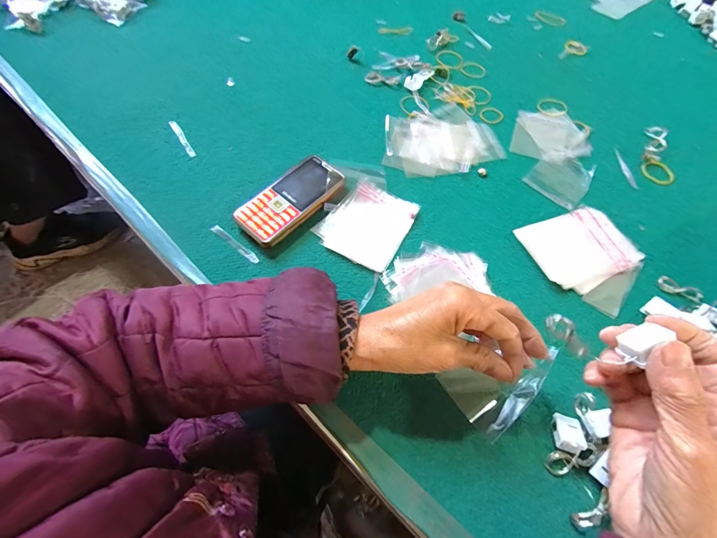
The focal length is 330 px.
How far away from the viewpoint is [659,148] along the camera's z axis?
17.20 inches

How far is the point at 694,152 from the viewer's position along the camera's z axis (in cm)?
44.1

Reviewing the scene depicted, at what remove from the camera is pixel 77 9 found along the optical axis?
54.0 centimetres

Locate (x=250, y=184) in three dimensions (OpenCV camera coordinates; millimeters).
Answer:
(-130, -103, 399)

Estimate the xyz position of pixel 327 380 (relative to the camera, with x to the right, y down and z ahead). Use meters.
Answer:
(-0.023, 0.081, 0.240)

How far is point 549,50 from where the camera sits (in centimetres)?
53.6

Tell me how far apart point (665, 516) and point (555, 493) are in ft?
0.348

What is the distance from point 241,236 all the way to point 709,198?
57.2cm

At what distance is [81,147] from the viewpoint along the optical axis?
1.356 feet

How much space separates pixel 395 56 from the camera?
0.513 meters

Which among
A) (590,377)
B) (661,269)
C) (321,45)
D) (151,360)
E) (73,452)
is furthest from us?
(321,45)

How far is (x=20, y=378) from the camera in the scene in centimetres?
19.4

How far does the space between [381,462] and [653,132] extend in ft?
1.783

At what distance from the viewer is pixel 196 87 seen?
0.474 meters

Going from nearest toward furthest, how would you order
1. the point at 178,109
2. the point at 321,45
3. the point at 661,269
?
the point at 661,269, the point at 178,109, the point at 321,45

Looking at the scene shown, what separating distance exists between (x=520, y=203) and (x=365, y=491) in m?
0.637

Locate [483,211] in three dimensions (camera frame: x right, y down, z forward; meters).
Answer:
(0.147, -0.068, 0.389)

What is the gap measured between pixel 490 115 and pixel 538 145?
0.078 metres

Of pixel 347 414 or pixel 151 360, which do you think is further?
pixel 347 414

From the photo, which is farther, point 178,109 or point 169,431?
point 178,109

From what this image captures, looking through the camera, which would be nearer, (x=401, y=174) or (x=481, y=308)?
(x=481, y=308)

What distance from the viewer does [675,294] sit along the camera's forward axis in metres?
0.344

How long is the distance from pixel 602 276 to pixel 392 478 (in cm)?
29.1
